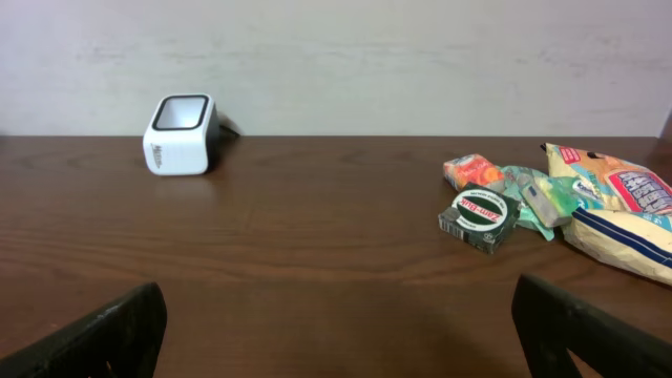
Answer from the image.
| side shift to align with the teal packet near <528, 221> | right: 8.6 inches |
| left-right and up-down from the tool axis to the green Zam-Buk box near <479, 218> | right: 6.0 inches, then down: 4.2 inches |
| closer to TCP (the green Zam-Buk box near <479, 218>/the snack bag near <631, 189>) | the green Zam-Buk box |
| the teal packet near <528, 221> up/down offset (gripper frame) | down: 4.8 inches |
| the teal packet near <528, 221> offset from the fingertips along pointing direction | 10.3 inches |
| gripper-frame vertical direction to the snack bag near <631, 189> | down |
